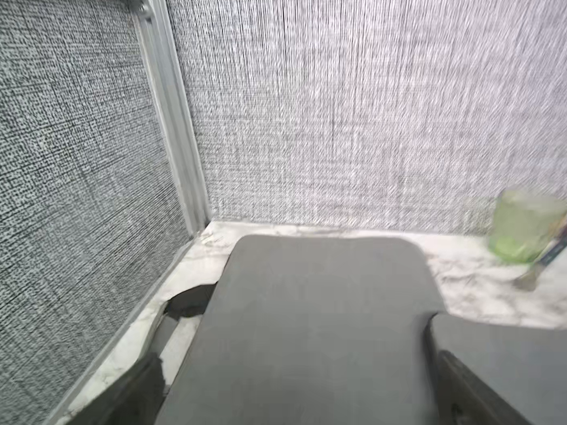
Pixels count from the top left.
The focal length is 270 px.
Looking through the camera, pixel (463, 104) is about 0.416 m away.
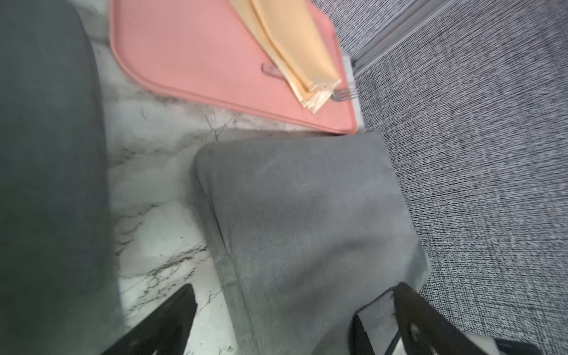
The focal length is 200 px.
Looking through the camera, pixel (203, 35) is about 0.227 m away.
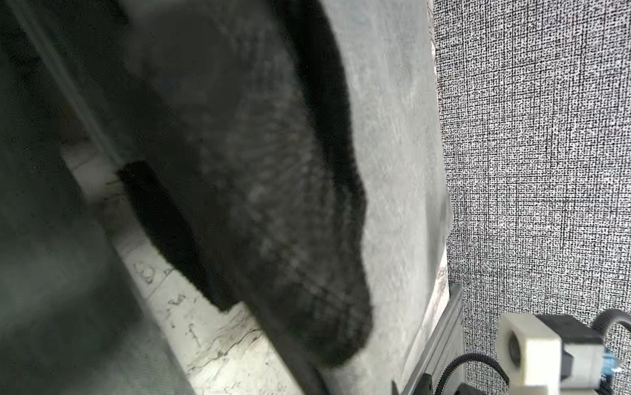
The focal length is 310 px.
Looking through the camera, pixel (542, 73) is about 0.411 m away.
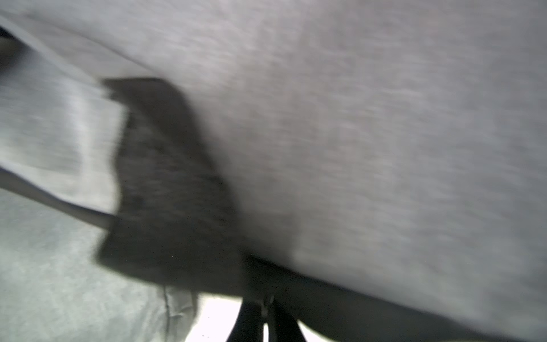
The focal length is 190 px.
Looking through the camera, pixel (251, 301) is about 0.070 m away.
